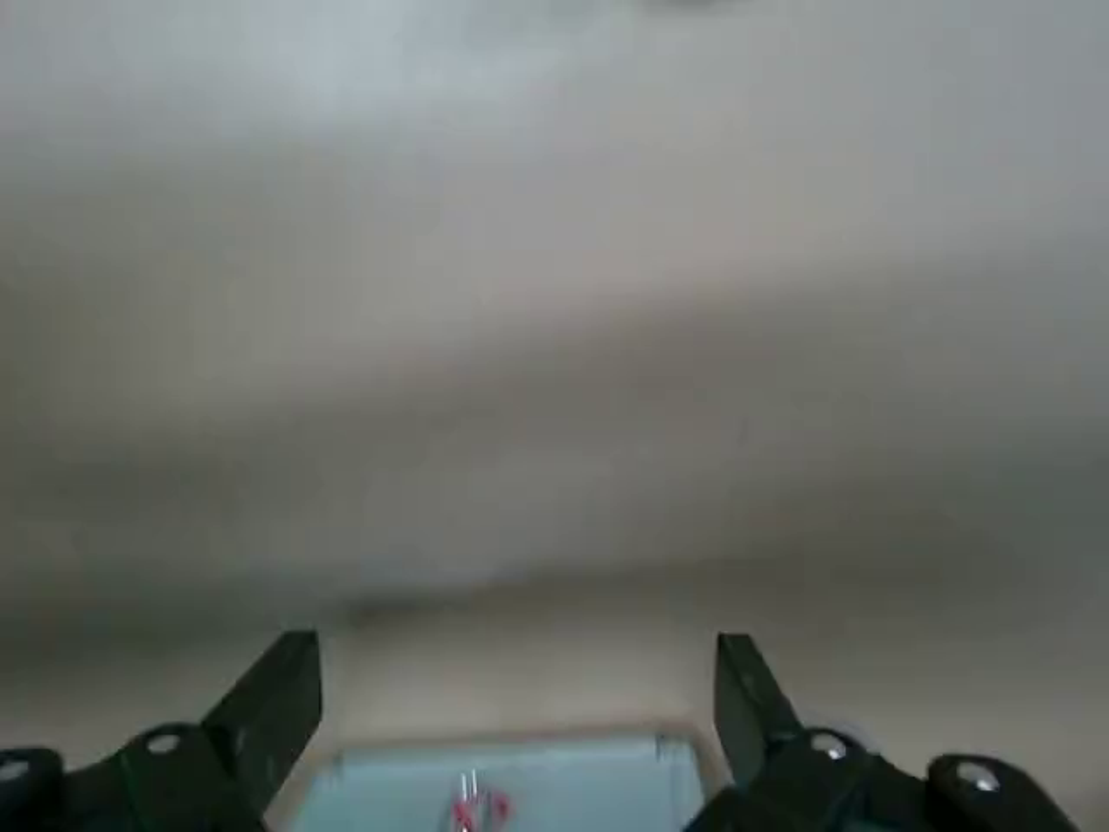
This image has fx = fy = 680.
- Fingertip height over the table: 0.202 metres
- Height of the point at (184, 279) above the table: 0.000 metres
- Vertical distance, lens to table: 0.332 metres
